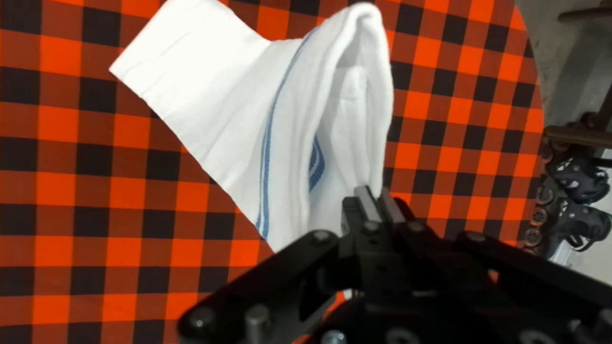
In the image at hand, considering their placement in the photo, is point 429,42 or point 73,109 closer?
point 73,109

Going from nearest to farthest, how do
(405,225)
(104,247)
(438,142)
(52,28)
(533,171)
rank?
(405,225)
(52,28)
(104,247)
(438,142)
(533,171)

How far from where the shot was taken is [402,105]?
21.11 inches

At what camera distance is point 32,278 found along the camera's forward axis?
44.0 centimetres

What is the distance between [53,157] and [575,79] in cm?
188.7

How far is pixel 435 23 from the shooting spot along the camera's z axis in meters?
0.53

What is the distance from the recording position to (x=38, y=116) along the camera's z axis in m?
0.41

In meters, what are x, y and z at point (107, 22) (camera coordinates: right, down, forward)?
(-0.232, -0.176, 0.413)

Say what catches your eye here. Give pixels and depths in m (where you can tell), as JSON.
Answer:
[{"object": "table", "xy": [142, 267], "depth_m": 0.474}, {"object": "towel", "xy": [210, 91]}]

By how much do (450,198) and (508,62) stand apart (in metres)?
0.24

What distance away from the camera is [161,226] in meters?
0.47

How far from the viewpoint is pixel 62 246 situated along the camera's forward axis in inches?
17.43

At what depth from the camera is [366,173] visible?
16.4 cm

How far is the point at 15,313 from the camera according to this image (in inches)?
17.39

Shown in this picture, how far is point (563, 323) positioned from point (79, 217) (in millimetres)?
496

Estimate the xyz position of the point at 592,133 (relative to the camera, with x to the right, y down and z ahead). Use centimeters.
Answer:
(100.5, -13.5, 123.2)

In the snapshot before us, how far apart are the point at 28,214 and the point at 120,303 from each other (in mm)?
160

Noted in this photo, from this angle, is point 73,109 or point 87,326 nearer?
point 73,109
